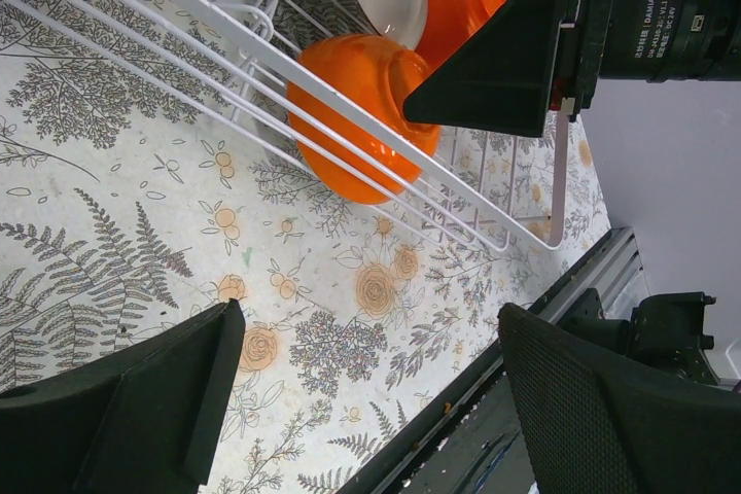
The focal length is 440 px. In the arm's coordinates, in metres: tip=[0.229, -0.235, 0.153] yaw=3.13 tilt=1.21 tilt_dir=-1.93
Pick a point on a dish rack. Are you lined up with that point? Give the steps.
Dish rack: pixel (245, 77)
Where the gripper would land if it went straight down: (204, 321)
Gap right in the image ≈ -0.010 m (measured parallel to the ground, though from here the point appears right of the landing spot)
Gap up in the image ≈ 0.123 m
Image right, in the arm's axes = (cos(yaw), sin(yaw)) = (cos(3.13), sin(3.13)) = (-1.000, 0.012)
Image up, in the arm's axes = (-sin(yaw), cos(yaw)) = (-0.012, -1.000)
Move = gap right × image right + gap up × image up = -0.010 × (-1.000, 0.012) + 0.123 × (-0.012, -1.000) = (0.009, -0.123) m
Goal = tip + move = (0.229, -0.235) + (0.009, -0.123) = (0.238, -0.358) m
Length of the move = √(0.009² + (-0.123)²) = 0.123 m
Lined up (within 0.02 m)? 0.123 ≥ 0.02, so no
